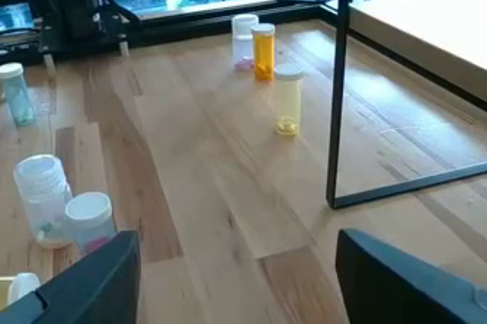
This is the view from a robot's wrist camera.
> How far ahead of the fingertips is the white cap @ x=90, y=205, measured along the gripper's pointing direction? A rough figure will do.
Close to 15 cm.
> Could you work out how far sideways the hand needs to shift to line up with the white cap @ x=90, y=205? A rough figure will do.
Probably 7 cm left.
